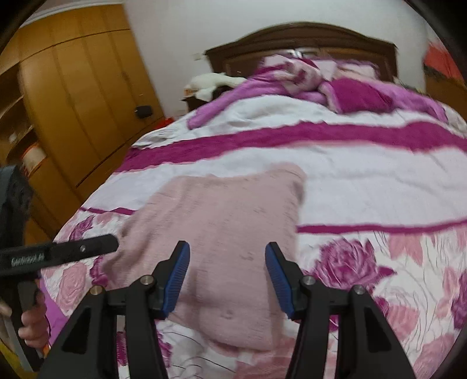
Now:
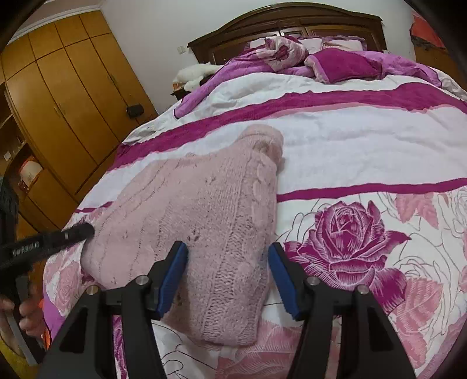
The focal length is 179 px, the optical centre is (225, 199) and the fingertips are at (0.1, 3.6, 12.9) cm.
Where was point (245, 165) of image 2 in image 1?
[267, 196]
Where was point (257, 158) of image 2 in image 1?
[279, 191]
